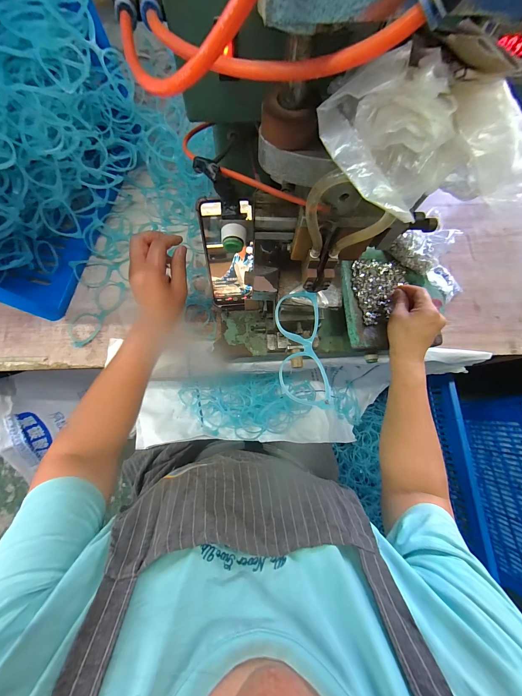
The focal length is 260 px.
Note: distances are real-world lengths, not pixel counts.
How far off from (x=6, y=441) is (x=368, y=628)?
0.98 metres

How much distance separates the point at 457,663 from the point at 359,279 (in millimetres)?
424

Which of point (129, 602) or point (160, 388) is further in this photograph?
point (160, 388)

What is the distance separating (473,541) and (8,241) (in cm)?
133.2

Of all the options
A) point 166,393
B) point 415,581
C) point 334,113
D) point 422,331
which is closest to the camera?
point 334,113

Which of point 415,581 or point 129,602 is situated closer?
point 129,602

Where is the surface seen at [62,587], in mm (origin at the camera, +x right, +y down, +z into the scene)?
(-138, 165, 182)

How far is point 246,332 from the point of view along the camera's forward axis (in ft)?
1.48

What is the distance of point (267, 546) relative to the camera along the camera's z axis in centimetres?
24.0

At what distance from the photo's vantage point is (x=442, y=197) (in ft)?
1.94

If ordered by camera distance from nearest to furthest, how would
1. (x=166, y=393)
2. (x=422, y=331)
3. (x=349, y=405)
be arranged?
1. (x=422, y=331)
2. (x=166, y=393)
3. (x=349, y=405)

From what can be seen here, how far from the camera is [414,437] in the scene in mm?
373

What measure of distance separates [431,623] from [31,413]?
1.07m

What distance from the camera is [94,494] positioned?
0.28 metres

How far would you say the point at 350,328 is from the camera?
42.7cm

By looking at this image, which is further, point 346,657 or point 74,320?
point 74,320

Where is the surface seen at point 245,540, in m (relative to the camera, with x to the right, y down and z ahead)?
(-0.014, 0.169, 0.236)

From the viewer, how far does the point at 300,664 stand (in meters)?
0.17

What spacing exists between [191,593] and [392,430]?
1.051ft

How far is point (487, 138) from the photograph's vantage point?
11.8cm

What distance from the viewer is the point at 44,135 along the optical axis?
0.36 metres

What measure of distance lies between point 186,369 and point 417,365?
1.227 ft

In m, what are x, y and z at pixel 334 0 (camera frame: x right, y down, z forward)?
(0.026, -0.124, 0.093)
